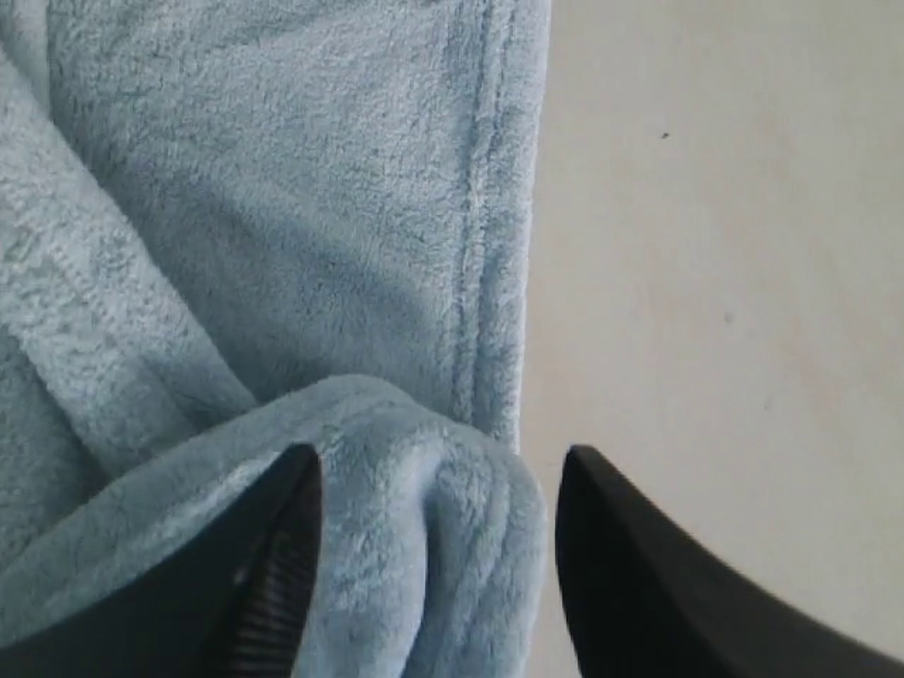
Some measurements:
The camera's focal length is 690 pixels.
How far does the TCP still need to travel forward to reach the level of the towel at pixel (312, 240) in cm? No need to be exact. Tell me briefly.
Approximately 12 cm.
How far would the fingers have to move in a straight line to touch the stitched hem at pixel (482, 213) in cm? No need to be exact. Answer in a sentence.
The fingertips are 14 cm from the stitched hem at pixel (482, 213).
what's the in-plane offset to the towel at pixel (312, 240) from the tool tip's line
[cm] No need to be exact. Reply in plain English.
4 cm left and 1 cm up to line up with the towel at pixel (312, 240).
